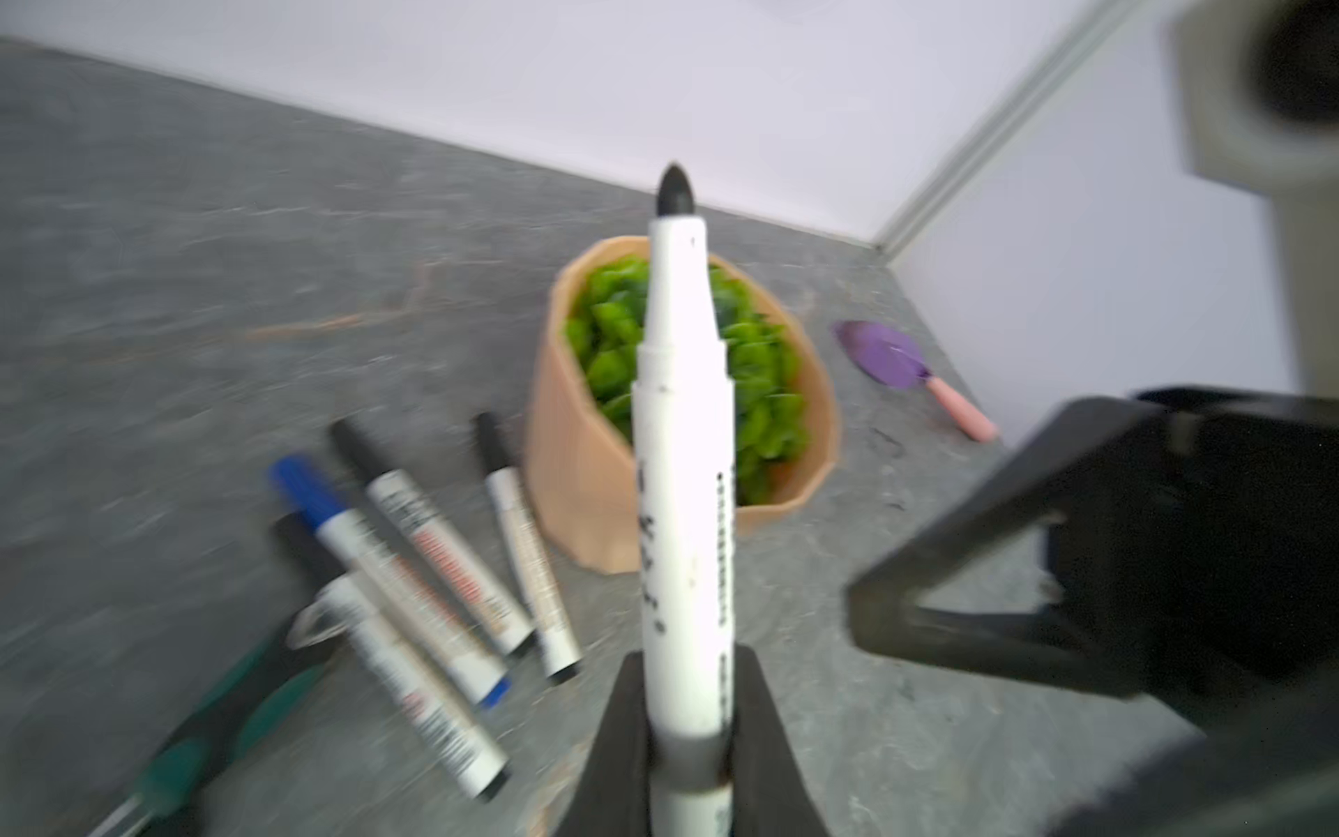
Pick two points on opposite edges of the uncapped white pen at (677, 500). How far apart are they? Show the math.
Actual size ≈ 1.3 cm
Edge pixels: (639, 502), (734, 499)
Size in pixels = √((734 − 639)² + (502 − 499)²) = 95 px
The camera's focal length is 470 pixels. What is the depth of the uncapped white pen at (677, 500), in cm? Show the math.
Depth = focal length × actual size / size in pixels = 470 × 1.3 / 95 = 6.4 cm
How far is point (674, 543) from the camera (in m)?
0.062
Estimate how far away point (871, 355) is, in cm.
50.0
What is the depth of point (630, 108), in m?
0.441
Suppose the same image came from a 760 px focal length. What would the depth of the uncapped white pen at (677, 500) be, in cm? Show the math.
Depth = focal length × actual size / size in pixels = 760 × 1.3 / 95 = 10.4 cm
